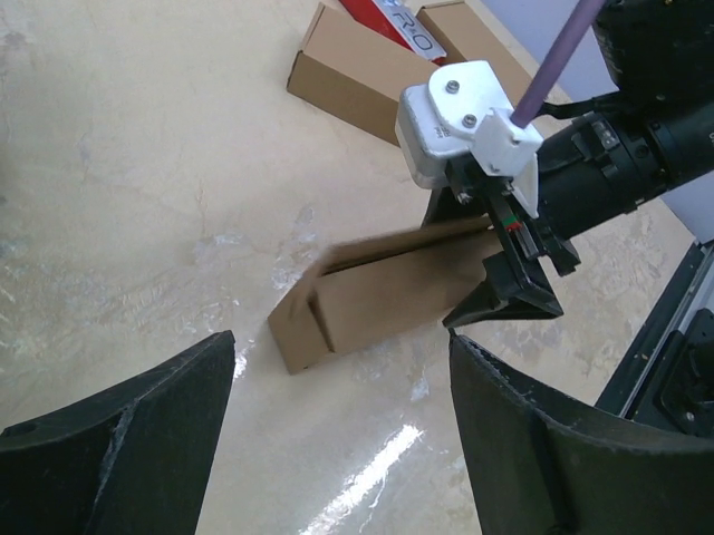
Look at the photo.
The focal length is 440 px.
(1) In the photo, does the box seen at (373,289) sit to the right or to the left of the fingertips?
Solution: Right
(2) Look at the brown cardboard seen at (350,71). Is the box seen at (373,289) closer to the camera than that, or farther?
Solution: Closer
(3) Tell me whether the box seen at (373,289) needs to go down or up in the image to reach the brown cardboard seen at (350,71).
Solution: Up
